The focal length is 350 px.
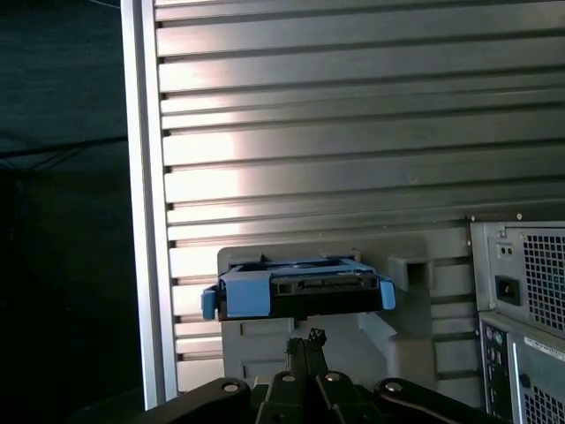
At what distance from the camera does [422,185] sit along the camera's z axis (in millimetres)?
368

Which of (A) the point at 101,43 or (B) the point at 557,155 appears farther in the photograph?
(A) the point at 101,43

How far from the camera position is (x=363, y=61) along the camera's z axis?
37.1 cm

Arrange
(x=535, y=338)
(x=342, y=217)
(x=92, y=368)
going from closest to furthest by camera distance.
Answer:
(x=535, y=338), (x=342, y=217), (x=92, y=368)

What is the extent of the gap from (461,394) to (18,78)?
1.517 m

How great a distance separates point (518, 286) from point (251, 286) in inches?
9.91

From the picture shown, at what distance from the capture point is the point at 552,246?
0.269 meters

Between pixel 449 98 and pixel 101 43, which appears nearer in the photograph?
pixel 449 98

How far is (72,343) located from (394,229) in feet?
3.940

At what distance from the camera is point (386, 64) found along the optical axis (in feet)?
1.216

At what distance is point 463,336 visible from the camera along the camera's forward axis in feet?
1.193

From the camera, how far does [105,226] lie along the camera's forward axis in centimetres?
115.8

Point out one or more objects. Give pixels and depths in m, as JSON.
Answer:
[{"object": "disk end-on", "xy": [296, 291], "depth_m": 0.213}]

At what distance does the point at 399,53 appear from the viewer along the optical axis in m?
0.371

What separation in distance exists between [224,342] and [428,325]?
8.29 inches

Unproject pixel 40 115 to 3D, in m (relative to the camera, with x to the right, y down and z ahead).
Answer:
(-0.828, -0.343, 1.179)

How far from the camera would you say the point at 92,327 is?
1.150 meters

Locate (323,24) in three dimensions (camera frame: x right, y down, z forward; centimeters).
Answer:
(4.4, -20.5, 37.2)
